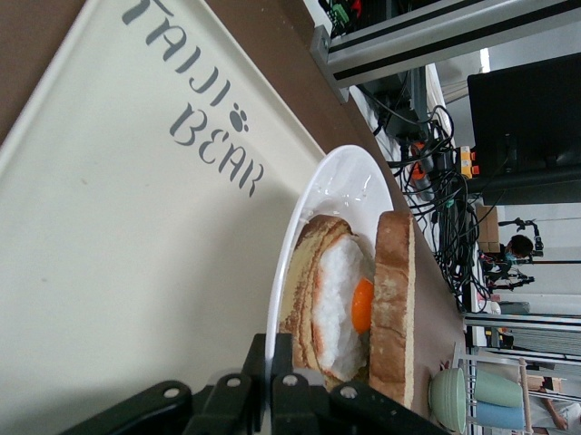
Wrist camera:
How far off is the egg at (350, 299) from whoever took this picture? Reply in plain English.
I'd say 21.0 centimetres.
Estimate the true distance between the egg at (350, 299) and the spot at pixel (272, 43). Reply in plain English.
approx 22.2 centimetres
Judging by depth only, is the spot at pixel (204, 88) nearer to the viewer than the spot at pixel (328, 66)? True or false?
true
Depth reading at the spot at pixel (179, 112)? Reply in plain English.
Estimated at 19.9 centimetres.
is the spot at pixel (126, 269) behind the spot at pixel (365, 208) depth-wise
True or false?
false
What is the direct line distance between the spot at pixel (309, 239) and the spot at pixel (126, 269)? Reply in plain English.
The distance is about 9.8 centimetres.
